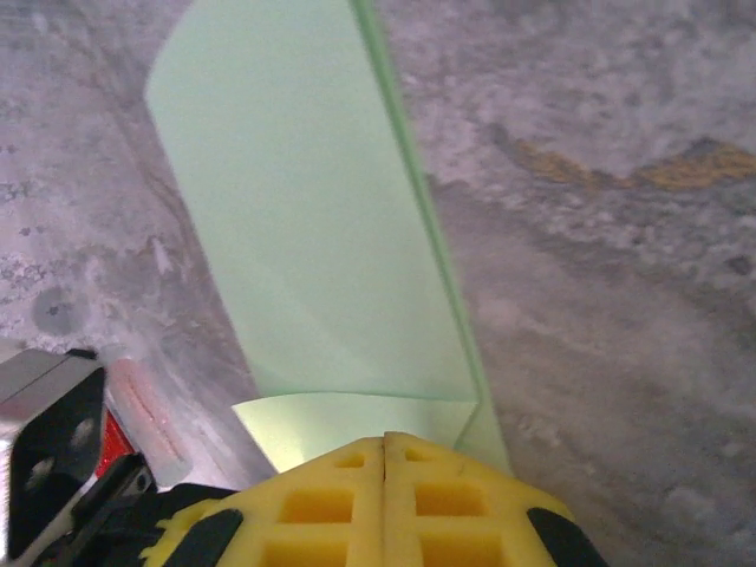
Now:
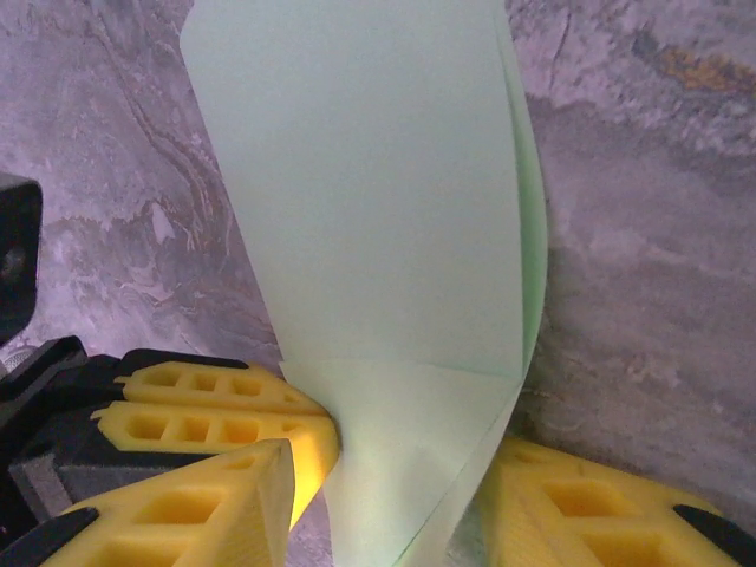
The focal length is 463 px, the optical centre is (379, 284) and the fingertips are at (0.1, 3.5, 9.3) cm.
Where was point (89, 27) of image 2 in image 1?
[95, 79]
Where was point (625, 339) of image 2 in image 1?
[515, 399]
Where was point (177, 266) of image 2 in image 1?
[176, 296]
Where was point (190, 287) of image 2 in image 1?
[187, 316]
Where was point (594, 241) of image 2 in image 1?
[481, 308]
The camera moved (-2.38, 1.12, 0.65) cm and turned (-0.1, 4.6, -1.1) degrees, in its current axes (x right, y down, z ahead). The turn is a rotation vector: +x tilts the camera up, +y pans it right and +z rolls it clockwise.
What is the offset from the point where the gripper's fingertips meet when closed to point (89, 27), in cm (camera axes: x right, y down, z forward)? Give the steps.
Same point in image 1: (95, 79)
Lens distortion: small
With the camera's turn undone = (95, 79) rotated by (0.1, -4.6, 1.1) degrees = (45, 61)
Shift in x = 45 - 89 = -44 px
Pixels from centre = 45 - 379 = -334 px
Depth = (focal length * move right - pixels from centre * move ahead) / shift = (463 * (-2.38) - (-334) * 0.65) / (-44) = (-1101.94 - (-217.1)) / (-44) = -884.84 / (-44) = 20.1 cm
Right of the camera ~ -12.8 cm
Down from the camera ~ -11.3 cm
Offset = (right, down, depth) - fingertips = (-12.8, -11.3, 20.1) - (0.1, 3.5, 9.3) = (-12.9, -14.8, 10.8) cm
Would the fingertips close on that exact spot? no
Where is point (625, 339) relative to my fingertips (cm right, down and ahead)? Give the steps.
Same point in image 1: (515, 399)
Lens distortion: small
With the camera's turn undone = (515, 399) rotated by (0.1, -4.6, 1.1) degrees = (473, 398)
Shift in x = 473 - 625 = -152 px
Pixels from centre = 473 - 379 = 94 px
Depth = (focal length * move right - pixels from centre * move ahead) / shift = (463 * (-2.38) - 94 * 0.65) / (-152) = (-1101.94 - 61.1) / (-152) = -1163.04 / (-152) = 7.7 cm
Right of the camera = (x - centre x) * depth / focal length = (625 - 379) * 7.7 / 463 = 4.1 cm
Down from the camera = (y - centre y) * depth / focal length = (339 - 284) * 7.7 / 463 = 0.9 cm
Offset = (right, down, depth) - fingertips = (4.1, 0.9, 7.7) - (0.1, 3.5, 9.3) = (4.0, -2.6, -1.6) cm
Would the fingertips close on that exact spot? no
